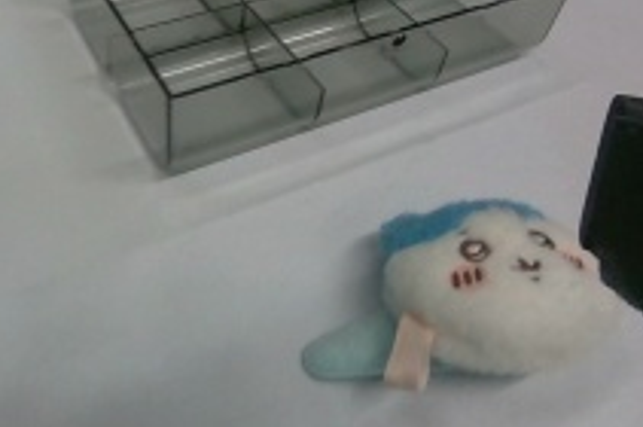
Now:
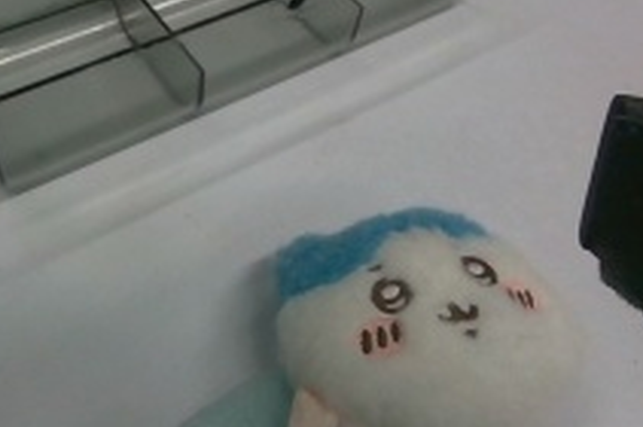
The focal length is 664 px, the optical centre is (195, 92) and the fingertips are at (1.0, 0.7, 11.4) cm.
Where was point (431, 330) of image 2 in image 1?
[505, 275]
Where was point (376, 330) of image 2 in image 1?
[463, 272]
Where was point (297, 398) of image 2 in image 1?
[401, 322]
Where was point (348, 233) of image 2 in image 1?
[440, 211]
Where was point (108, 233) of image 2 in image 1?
[245, 208]
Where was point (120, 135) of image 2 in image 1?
[252, 137]
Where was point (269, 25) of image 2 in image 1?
[375, 58]
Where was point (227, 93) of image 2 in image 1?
[335, 112]
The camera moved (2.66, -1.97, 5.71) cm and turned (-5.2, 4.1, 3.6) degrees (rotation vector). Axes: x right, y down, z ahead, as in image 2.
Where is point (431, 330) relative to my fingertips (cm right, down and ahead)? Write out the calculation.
Match in image 1: (505, 275)
Lens distortion: small
With the camera's turn undone = (505, 275) rotated by (5.2, -4.1, -3.6) degrees = (452, 190)
Shift in y = 190 - 330 = -140 px
Pixels from centre = 190 - 92 = 98 px
Depth = (focal length * move down - pixels from centre * move ahead) / shift = (664 * (-1.97) - 98 * 5.71) / (-140) = (-1308.08 - 559.58) / (-140) = -1867.66 / (-140) = 13.3 cm
Right of the camera = (x - centre x) * depth / focal length = (431 - 195) * 13.3 / 664 = 4.7 cm
Down from the camera = (y - centre y) * depth / focal length = (330 - 92) * 13.3 / 664 = 4.8 cm
From the fingertips = (right, down, depth) - fingertips = (4.7, 4.8, 13.3) - (1.0, 0.7, 11.4) = (3.7, 4.1, 1.9) cm
Is that point where the fingertips would close? no
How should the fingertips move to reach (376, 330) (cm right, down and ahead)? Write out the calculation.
Match in image 1: (463, 272)
Lens distortion: small
With the camera's turn undone = (463, 272) rotated by (5.2, -4.1, -3.6) degrees = (413, 190)
Shift in y = 190 - 330 = -140 px
Pixels from centre = 190 - 92 = 98 px
Depth = (focal length * move down - pixels from centre * move ahead) / shift = (664 * (-1.97) - 98 * 5.71) / (-140) = (-1308.08 - 559.58) / (-140) = -1867.66 / (-140) = 13.3 cm
Right of the camera = (x - centre x) * depth / focal length = (376 - 195) * 13.3 / 664 = 3.6 cm
Down from the camera = (y - centre y) * depth / focal length = (330 - 92) * 13.3 / 664 = 4.8 cm
From the fingertips = (right, down, depth) - fingertips = (3.6, 4.8, 13.3) - (1.0, 0.7, 11.4) = (2.6, 4.1, 1.9) cm
Is that point where the fingertips would close? no
